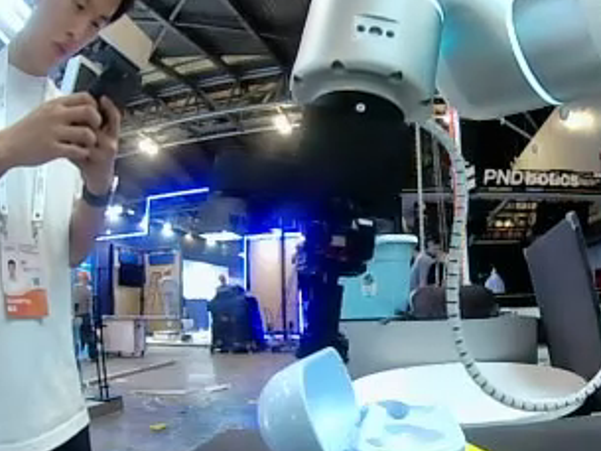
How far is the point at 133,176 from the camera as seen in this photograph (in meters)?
7.443

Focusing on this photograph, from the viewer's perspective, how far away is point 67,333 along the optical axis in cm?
59.7

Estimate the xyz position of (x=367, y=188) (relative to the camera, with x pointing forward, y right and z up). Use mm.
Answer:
(230, 37, 21)

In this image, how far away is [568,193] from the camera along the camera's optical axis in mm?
4632

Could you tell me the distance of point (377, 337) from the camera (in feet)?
4.490

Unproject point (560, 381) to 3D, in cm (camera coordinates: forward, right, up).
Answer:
(87.1, 66.8, -40.0)

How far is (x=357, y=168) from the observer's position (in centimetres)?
23.3

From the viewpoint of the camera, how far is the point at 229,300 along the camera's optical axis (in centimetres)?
593.3

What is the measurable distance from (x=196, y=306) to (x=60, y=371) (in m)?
6.192

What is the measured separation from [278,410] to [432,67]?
0.233 m

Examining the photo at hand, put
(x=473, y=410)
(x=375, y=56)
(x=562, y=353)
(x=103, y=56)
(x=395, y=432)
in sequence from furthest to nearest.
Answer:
(x=103, y=56)
(x=562, y=353)
(x=473, y=410)
(x=375, y=56)
(x=395, y=432)

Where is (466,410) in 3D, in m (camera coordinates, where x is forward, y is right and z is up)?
(0.736, 0.328, -0.378)

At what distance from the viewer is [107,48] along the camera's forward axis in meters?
3.641

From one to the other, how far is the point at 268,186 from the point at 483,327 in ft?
4.224

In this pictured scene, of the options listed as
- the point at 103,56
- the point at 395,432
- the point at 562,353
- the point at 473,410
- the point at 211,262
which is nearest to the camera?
the point at 395,432

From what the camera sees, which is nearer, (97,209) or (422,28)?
(422,28)

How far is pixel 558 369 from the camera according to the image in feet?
3.298

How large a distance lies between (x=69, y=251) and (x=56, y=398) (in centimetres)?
23.0

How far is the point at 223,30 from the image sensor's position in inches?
227.52

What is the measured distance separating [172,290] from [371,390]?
594.9 cm

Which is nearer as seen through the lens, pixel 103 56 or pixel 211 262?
pixel 103 56

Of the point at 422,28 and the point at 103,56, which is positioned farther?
the point at 103,56

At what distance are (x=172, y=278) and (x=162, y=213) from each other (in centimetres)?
131.0
